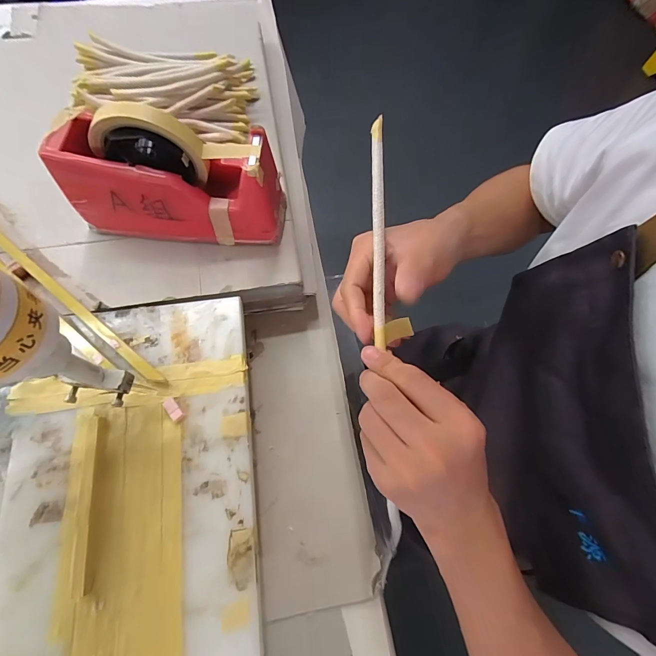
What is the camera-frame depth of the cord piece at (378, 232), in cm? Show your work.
Edge pixels: (377, 117), (380, 349)
Real size parallel to the image plane: about 18.8 cm
Size in pixels = sqrt((380 - 377)^2 + (349 - 117)^2) = 232 px
Focal length: about 360 px
Distance from the camera = focal length * real size / size in pixels = 360 * 18.8 / 232 = 29.2 cm
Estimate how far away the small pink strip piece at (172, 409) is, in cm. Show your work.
Edge pixels: (165, 398), (180, 420)
Real size parallel to the image plane: about 2.3 cm
Size in pixels = sqrt((180 - 165)^2 + (420 - 398)^2) = 27 px
Distance from the camera = focal length * real size / size in pixels = 360 * 2.3 / 27 = 30.7 cm
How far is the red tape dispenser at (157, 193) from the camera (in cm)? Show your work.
Edge pixels: (47, 170), (282, 187)
Real size parallel to the image plane: about 22.4 cm
Size in pixels = sqrt((282 - 47)^2 + (187 - 170)^2) = 236 px
Distance from the camera = focal length * real size / size in pixels = 360 * 22.4 / 236 = 34.2 cm
